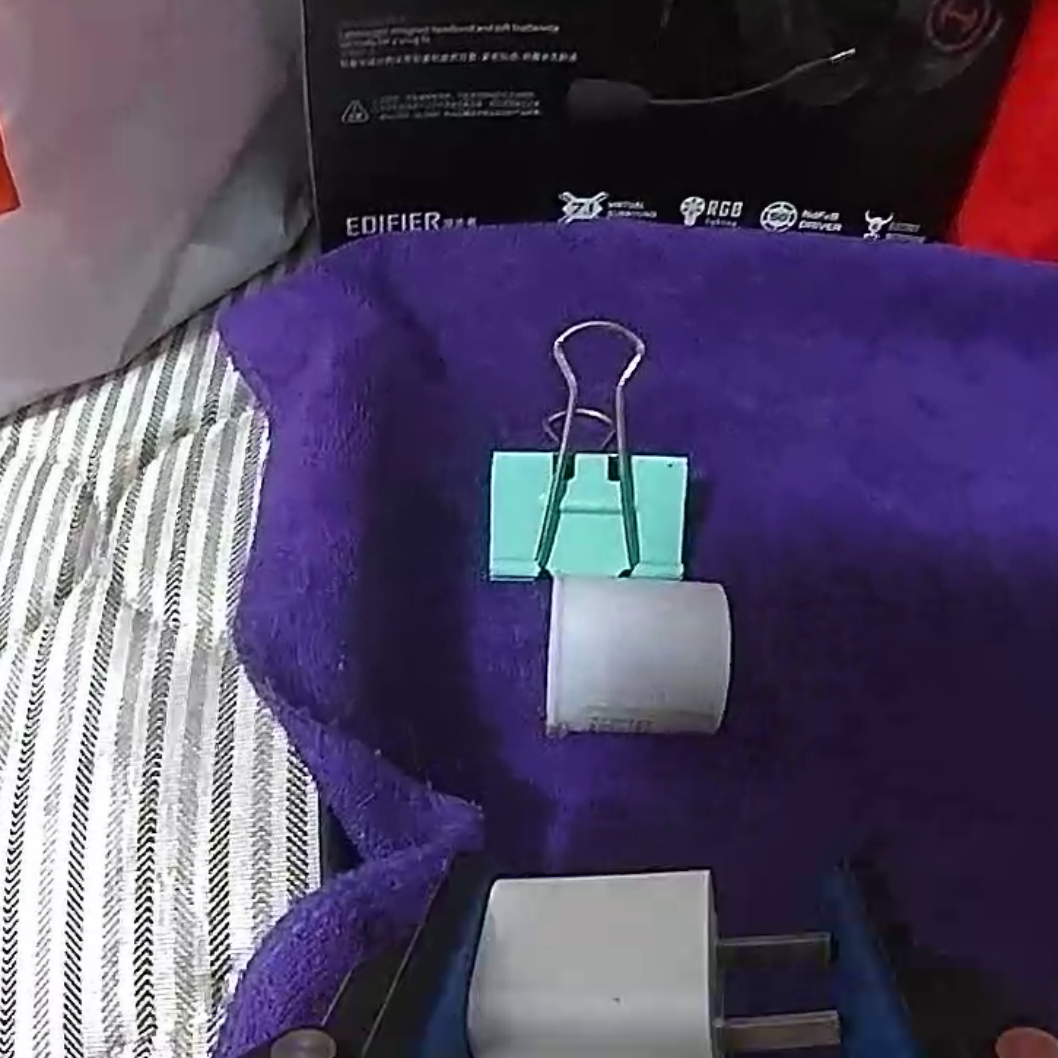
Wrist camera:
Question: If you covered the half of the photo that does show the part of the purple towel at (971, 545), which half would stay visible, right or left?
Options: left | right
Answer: left

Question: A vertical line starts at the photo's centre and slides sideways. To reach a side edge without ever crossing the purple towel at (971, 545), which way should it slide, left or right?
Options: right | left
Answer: left

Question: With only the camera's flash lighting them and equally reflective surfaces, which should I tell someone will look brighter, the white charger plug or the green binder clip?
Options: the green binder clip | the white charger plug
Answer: the white charger plug

